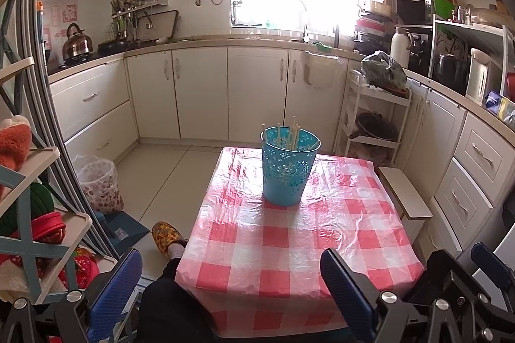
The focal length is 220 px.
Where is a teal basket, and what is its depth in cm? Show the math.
Position in the image: (286, 169)
Opposite edges: (262, 167), (312, 165)
Size in pixels = √((312 − 262)² + (167 − 165)²) = 50 px
Physical size ≈ 11.2 cm
Distance = focal length × physical size / size in pixels = 220 × 11.2 / 50 = 49.3 cm
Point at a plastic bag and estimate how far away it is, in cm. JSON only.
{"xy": [96, 173], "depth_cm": 100.2}
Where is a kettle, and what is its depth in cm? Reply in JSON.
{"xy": [78, 44], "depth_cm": 99.8}
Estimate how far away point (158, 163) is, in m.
1.498
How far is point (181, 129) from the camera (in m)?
1.573
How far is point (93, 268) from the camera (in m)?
0.438
